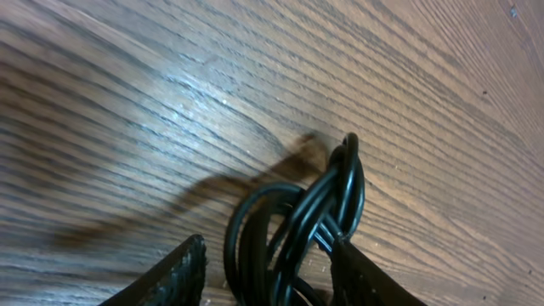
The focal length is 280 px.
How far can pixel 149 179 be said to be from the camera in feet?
0.368

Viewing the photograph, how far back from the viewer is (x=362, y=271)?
0.070m

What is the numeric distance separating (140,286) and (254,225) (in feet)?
0.222

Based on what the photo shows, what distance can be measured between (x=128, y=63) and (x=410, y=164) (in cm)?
19.1

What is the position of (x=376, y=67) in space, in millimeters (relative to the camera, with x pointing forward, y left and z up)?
(176, -66, 55)

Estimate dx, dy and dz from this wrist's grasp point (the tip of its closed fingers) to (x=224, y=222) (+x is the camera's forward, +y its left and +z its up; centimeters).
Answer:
(3.6, 2.2, 0.1)

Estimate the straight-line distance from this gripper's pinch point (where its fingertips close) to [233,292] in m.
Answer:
0.047

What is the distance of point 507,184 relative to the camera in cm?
30.1

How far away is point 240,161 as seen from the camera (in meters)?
0.133

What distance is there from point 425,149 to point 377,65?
82 millimetres

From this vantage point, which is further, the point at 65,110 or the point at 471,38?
the point at 471,38

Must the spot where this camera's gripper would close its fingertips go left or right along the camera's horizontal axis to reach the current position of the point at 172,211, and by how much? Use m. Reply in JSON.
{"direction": "left", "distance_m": 0.042}

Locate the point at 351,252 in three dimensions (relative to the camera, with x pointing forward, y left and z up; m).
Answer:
(0.080, -0.023, -0.029)

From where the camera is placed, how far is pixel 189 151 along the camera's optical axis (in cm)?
12.0

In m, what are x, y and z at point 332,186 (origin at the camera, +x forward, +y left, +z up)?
(0.130, -0.028, -0.016)

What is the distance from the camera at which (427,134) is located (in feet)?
0.695

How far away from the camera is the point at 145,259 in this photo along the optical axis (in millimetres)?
114

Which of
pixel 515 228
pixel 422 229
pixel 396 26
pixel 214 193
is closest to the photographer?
pixel 214 193

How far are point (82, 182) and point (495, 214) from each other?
0.367 meters

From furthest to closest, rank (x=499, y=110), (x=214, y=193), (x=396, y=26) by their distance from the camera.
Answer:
(x=499, y=110) → (x=396, y=26) → (x=214, y=193)

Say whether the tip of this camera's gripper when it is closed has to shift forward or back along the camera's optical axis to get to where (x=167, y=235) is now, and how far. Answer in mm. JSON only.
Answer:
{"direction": "forward", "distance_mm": 23}

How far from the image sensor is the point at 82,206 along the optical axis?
101mm

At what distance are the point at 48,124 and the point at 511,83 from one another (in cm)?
37.9

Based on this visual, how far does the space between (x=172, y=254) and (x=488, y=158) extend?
31.0 centimetres

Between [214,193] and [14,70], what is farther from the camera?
[214,193]

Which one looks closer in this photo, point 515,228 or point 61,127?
point 61,127

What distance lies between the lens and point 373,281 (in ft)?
0.213
